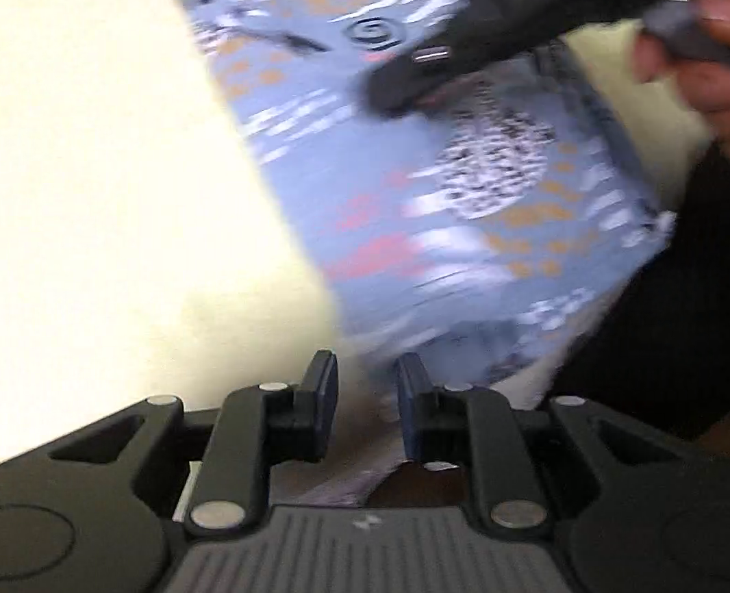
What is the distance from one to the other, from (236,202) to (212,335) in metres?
0.063

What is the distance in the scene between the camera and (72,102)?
0.822 feet

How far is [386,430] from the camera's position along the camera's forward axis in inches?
7.00

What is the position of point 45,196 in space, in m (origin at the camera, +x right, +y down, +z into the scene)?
(-0.162, -0.047, 0.219)

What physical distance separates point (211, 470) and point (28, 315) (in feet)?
0.561

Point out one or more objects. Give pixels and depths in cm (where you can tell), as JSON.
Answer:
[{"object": "blue-grey patterned garment", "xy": [324, 165]}, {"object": "yellow-green sheet", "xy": [27, 156], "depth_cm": 23.1}]

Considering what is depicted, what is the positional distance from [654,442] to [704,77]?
14.0 centimetres

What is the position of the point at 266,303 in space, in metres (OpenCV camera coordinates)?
(-0.038, 0.003, 0.198)

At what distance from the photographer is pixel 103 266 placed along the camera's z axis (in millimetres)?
202

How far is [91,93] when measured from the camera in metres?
0.253

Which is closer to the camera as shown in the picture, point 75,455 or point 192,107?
point 75,455

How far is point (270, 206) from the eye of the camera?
8.53 inches

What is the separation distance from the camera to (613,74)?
0.275 metres

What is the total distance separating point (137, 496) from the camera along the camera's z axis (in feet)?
0.225

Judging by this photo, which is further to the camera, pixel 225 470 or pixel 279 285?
pixel 279 285

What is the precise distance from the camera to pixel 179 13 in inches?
11.37

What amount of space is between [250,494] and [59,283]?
178 millimetres

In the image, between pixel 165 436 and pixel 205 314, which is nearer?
pixel 165 436
